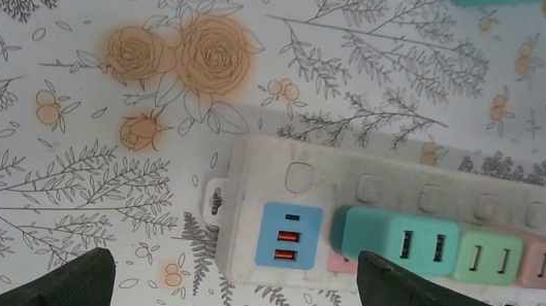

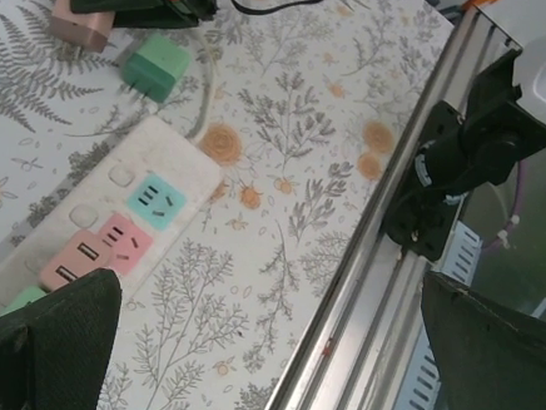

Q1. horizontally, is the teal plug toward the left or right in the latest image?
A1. left

